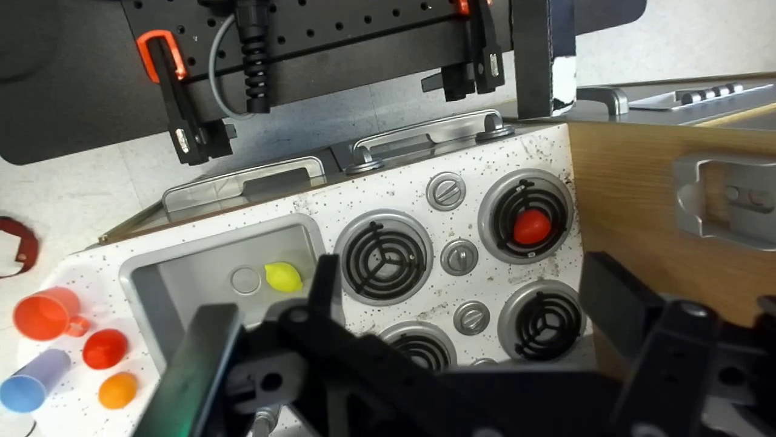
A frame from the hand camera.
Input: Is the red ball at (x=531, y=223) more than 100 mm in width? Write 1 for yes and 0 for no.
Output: 0
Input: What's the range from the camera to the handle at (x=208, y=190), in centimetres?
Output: Relative to the camera, the handle at (x=208, y=190) sits at a depth of 86.3 cm.
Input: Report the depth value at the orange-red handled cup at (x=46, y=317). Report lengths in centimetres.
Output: The orange-red handled cup at (x=46, y=317) lies at roughly 53.9 cm from the camera.
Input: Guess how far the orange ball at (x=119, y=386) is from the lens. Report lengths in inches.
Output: The orange ball at (x=119, y=386) appears at a camera distance of 21.7 in.
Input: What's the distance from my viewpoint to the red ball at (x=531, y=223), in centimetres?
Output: The red ball at (x=531, y=223) is at a depth of 59.7 cm.
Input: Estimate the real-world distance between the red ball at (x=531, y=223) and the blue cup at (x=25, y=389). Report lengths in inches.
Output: The distance of the red ball at (x=531, y=223) from the blue cup at (x=25, y=389) is about 24.8 in.
